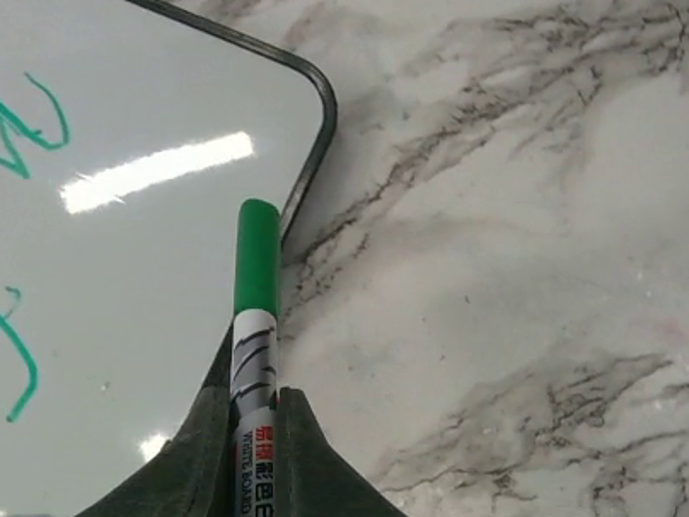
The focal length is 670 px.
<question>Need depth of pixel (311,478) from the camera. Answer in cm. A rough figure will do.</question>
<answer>Approximately 9 cm.</answer>
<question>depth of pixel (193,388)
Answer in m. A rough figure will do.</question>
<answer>Its depth is about 0.26 m.</answer>
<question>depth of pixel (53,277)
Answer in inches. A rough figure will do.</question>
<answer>10 in or so.</answer>
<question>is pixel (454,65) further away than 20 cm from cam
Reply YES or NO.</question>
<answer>YES</answer>
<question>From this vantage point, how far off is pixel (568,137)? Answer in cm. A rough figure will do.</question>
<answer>Around 26 cm.</answer>
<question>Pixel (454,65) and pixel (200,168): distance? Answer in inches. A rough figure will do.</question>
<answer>Around 5 in, point to point.</answer>
